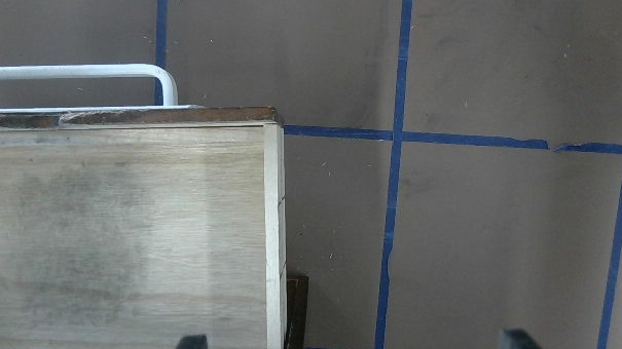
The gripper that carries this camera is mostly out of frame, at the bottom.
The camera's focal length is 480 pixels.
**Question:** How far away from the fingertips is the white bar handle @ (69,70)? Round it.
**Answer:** 28 cm

